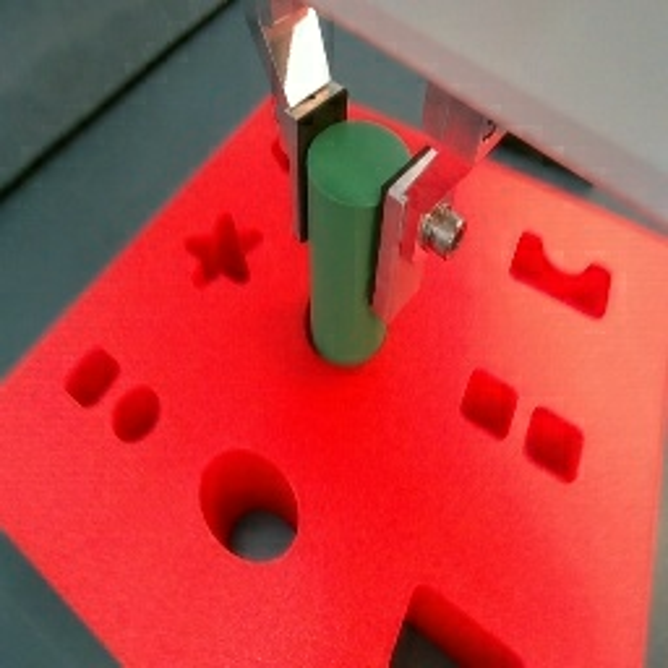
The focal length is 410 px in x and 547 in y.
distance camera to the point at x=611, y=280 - 182 millimeters
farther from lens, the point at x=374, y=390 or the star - The star
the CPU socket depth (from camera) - Not in frame
